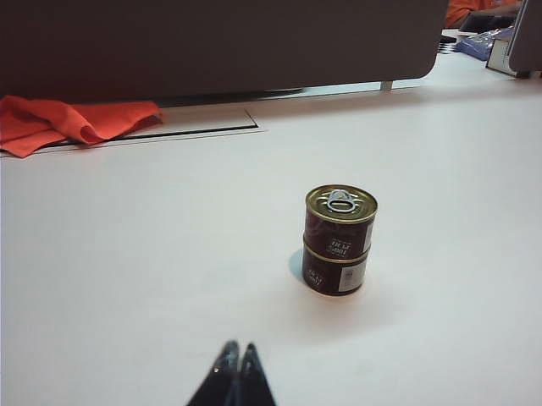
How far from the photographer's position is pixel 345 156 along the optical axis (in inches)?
20.90

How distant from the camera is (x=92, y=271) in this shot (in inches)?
12.94

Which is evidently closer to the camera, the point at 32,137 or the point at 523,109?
the point at 32,137

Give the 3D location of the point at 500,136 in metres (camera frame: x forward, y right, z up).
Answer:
(0.600, 0.344, 0.105)

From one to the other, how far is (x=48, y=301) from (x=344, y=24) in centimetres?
63.4

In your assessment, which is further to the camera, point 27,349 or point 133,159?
point 133,159

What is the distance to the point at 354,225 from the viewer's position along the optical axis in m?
0.272

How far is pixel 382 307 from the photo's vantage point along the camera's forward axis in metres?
0.299

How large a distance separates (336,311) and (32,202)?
346 mm

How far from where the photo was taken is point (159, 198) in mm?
431

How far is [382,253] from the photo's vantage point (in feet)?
1.167

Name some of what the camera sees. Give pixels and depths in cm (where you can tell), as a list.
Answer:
- white tabletop [136,255]: 34.8 cm
- white label [351,277]: 30.0 cm
- gold pull-ring lid [340,218]

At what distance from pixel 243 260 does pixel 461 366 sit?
18.5 centimetres

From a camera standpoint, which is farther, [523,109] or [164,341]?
[523,109]

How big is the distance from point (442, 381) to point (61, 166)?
48.4 cm

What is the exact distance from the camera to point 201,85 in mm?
681

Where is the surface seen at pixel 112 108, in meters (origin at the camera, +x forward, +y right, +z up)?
(0.623, -0.268, 0.154)

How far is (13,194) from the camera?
435mm
